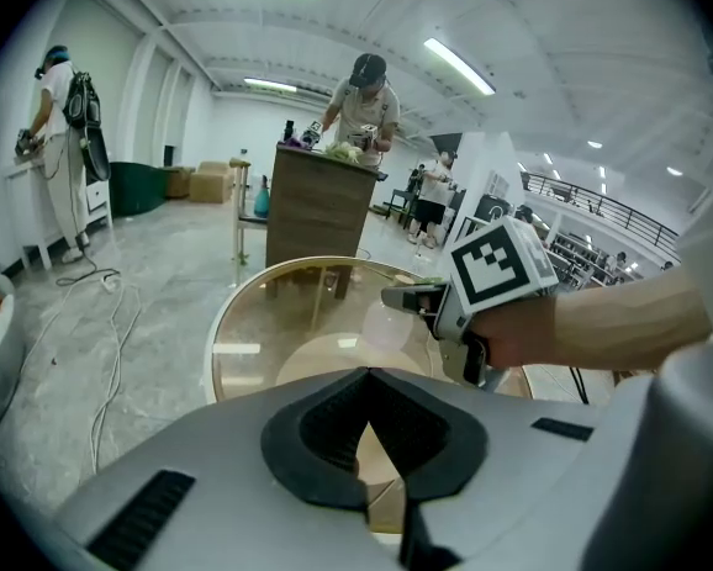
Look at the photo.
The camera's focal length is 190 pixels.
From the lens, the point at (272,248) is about 0.80 m away.
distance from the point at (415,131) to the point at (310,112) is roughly 2.77 m
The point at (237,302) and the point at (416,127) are 5.43 m apart.
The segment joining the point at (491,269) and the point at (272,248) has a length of 0.85 m.
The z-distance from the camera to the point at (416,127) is 3.61 m.
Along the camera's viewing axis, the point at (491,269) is 0.12 m out.
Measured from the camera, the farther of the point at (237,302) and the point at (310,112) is the point at (310,112).
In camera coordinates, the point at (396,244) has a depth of 2.62 m.
